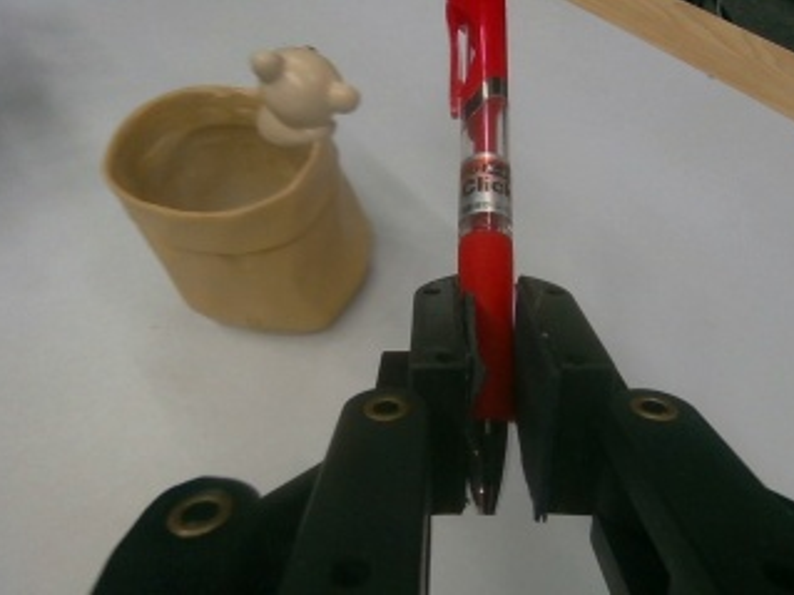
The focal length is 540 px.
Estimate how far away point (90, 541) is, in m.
0.189
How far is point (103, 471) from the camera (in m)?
0.202
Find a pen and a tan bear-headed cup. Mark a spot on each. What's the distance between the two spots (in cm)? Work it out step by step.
Pen: at (491, 205), depth ~ 9.8 cm
Tan bear-headed cup: at (242, 277), depth ~ 19.2 cm
Offset across the image ~ 7.9 cm
Depth offset = 19.2 - 9.8 = 9.4 cm
Straight-line distance = sqrt(offset across the image**2 + depth offset**2) = sqrt(7.9**2 + 9.4**2) = 12.3 cm
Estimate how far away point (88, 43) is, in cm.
35.9
